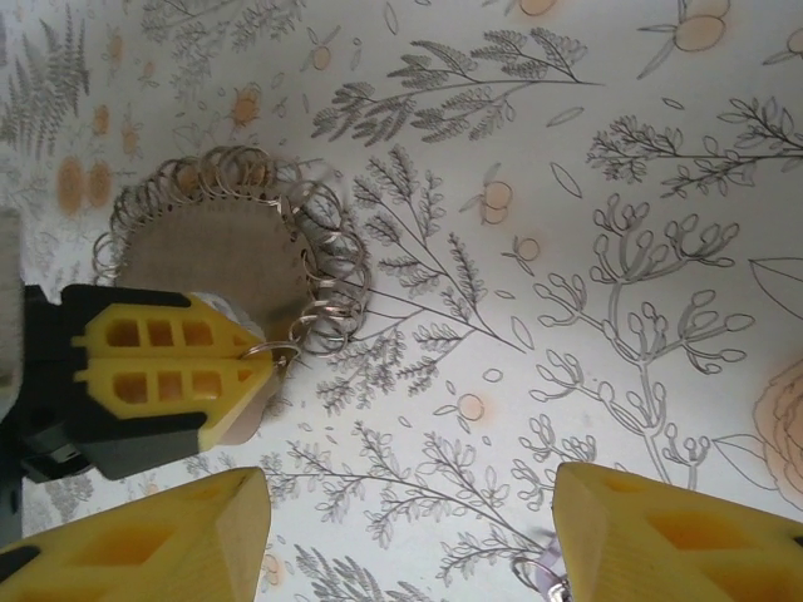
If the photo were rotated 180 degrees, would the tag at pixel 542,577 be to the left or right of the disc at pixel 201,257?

Left.

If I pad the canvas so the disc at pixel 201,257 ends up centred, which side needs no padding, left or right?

Right.

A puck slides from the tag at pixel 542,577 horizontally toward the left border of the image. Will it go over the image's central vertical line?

Yes.

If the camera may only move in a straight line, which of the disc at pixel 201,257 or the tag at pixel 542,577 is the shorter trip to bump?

The tag.

